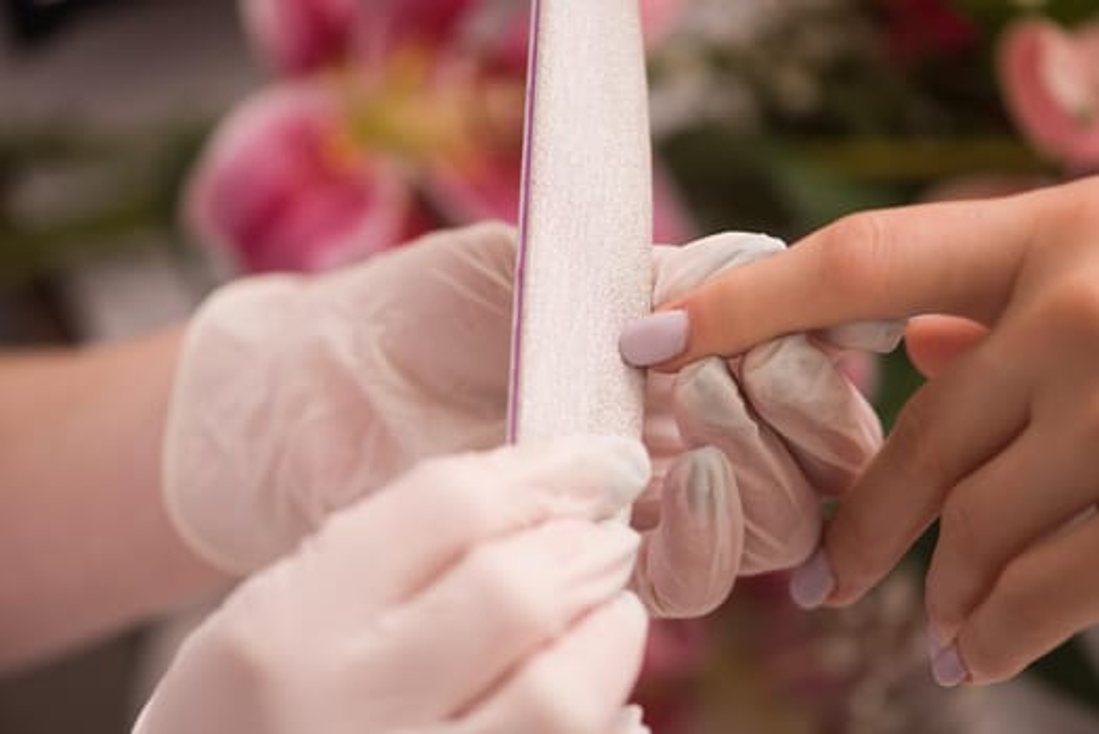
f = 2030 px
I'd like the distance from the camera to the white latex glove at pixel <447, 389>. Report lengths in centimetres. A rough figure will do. Somewhere near 45 centimetres.
